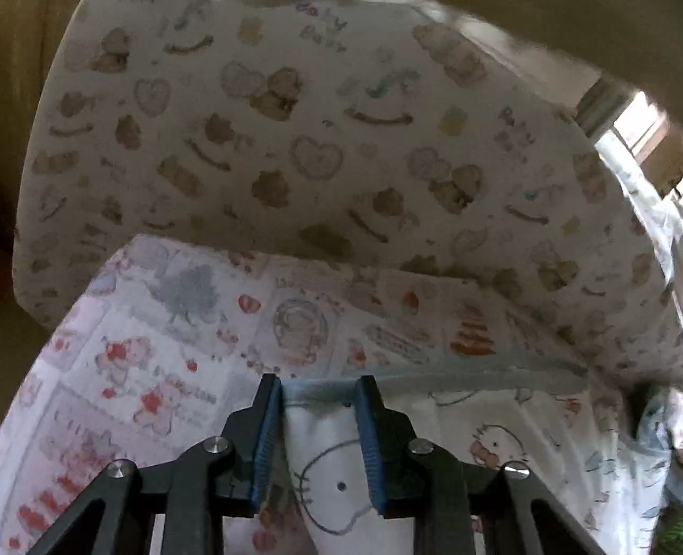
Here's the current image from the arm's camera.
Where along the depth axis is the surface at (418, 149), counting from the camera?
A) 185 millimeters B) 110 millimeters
A)

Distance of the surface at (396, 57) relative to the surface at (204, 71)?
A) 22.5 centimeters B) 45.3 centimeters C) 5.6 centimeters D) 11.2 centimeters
D)

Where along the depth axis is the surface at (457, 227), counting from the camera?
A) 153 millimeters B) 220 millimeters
B)

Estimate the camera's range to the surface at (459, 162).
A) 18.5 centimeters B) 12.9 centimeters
A)

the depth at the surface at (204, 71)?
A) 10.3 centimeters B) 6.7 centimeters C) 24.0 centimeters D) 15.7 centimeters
D)

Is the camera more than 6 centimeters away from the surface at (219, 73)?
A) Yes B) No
A)

